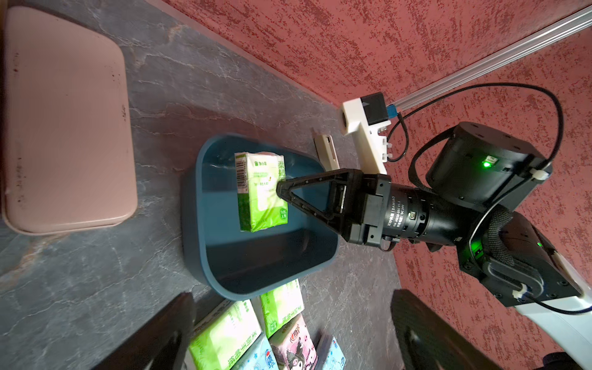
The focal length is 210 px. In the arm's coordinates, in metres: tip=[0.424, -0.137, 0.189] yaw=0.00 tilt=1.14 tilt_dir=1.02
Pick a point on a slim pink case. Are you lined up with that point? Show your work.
Slim pink case: at (64, 121)
Going straight down, the gripper lands at: (158, 292)
Error right in the image ~ -0.102 m
Error up in the image ~ 0.114 m
Image right, in the arm's axes = (cos(yaw), sin(yaw)) = (cos(0.00), sin(0.00)) = (1.000, 0.000)
Image up, in the arm's axes = (-sin(yaw), cos(yaw)) = (0.000, 1.000)
Move = error right * image right + error up * image up = -0.102 * (1.000, 0.000) + 0.114 * (0.000, 1.000) = (-0.102, 0.114) m
Target = tip + move = (0.424, -0.137) + (-0.102, 0.114) = (0.322, -0.023) m
Length of the move = sqrt((-0.102)**2 + 0.114**2) = 0.153 m
Lined up (within 0.02 m)? 0.153 >= 0.02, so no
